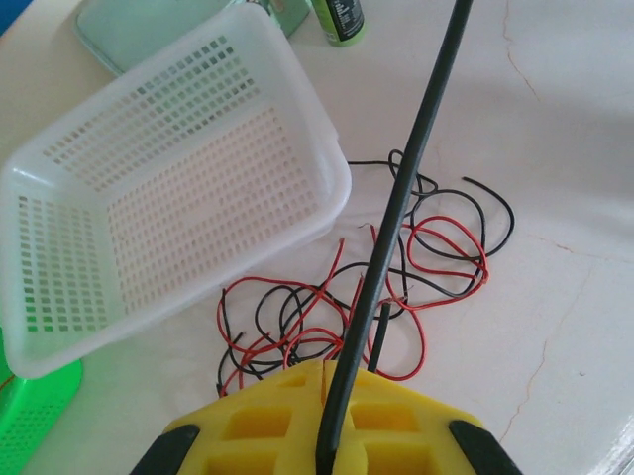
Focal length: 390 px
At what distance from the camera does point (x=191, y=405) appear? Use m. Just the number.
0.39
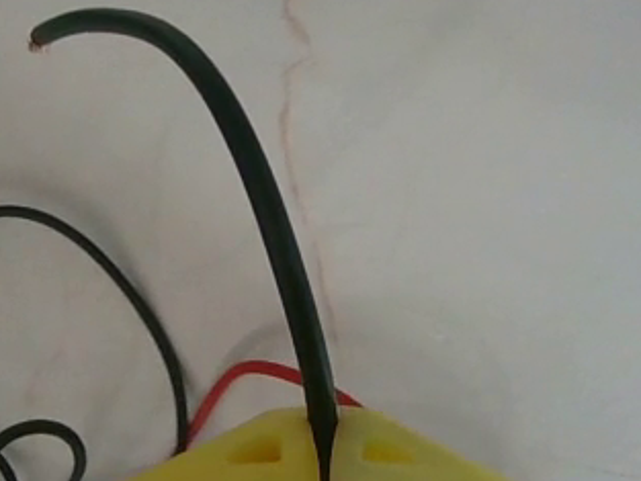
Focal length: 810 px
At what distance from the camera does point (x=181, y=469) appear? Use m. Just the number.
0.08
